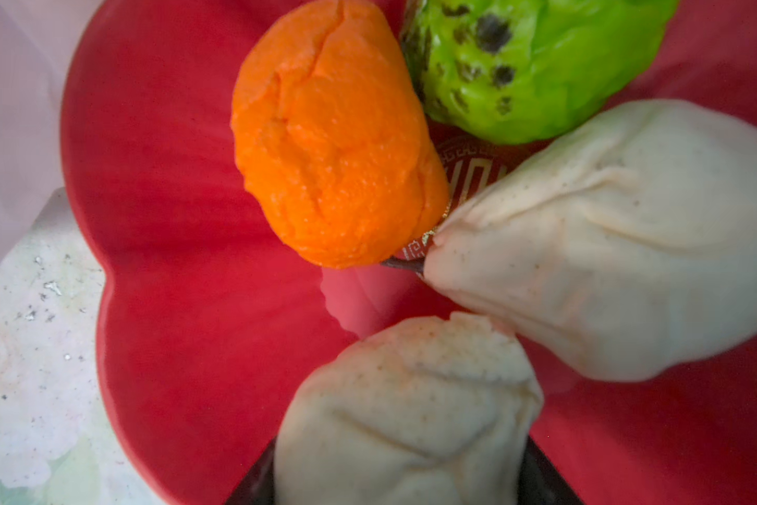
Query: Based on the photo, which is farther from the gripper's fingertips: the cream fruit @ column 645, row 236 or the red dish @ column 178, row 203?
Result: The red dish.
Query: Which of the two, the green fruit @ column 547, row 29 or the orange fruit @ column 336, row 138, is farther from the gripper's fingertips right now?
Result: The green fruit.
